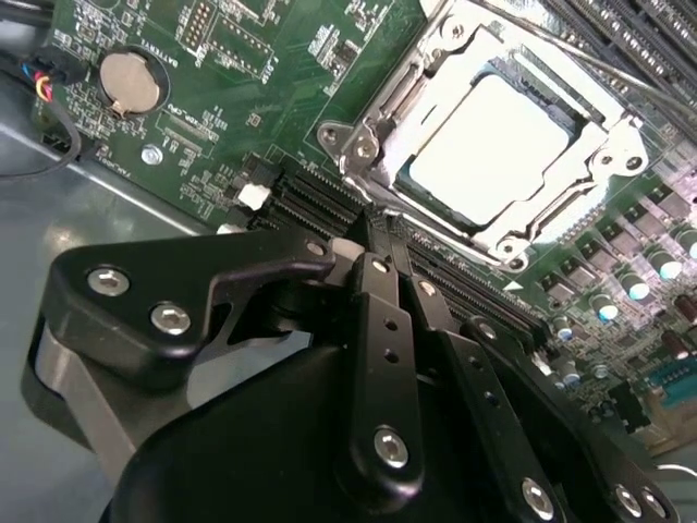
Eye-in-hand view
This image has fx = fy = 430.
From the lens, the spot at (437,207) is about 0.17 m away.
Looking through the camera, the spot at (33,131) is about 0.16 m away.
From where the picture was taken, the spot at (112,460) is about 0.06 m away.
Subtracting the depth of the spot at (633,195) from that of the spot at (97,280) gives -0.09 m.
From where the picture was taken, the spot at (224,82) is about 0.15 m away.
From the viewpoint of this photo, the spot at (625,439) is 0.22 m away.
